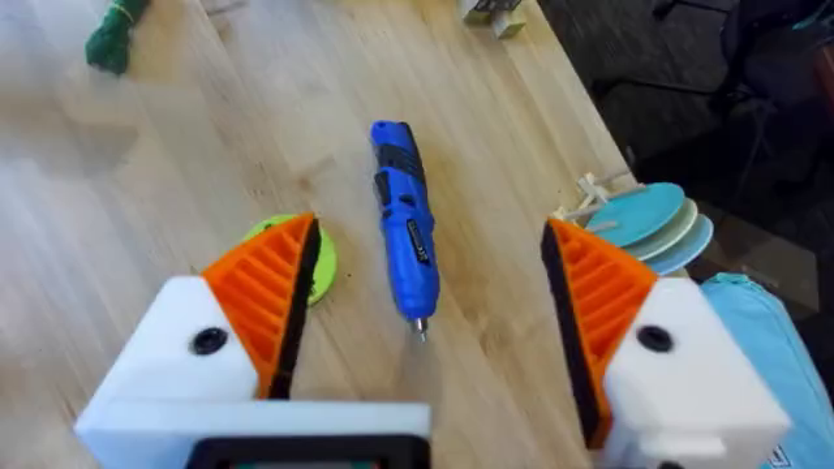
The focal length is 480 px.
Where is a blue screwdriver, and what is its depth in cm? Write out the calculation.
Position in the image: (400, 214)
Opposite edges: (391, 121), (423, 321)
Size in the image = sqrt((423 - 391)^2 + (321 - 121)^2) = 203 px
True size: about 20.6 cm
Depth = focal length * true size / size in the image = 480 * 20.6 / 203 = 48.7 cm
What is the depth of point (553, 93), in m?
0.626
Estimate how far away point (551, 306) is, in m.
0.550
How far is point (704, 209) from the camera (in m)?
1.673
